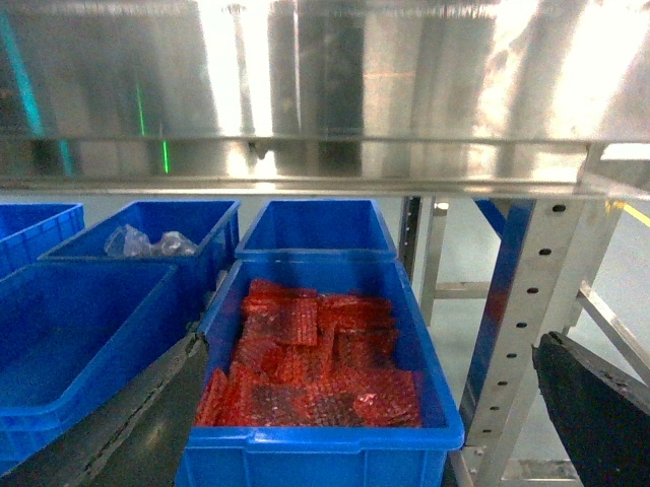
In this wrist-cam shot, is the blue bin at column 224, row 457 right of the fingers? nope
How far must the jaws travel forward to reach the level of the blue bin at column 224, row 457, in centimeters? 20.1 centimeters
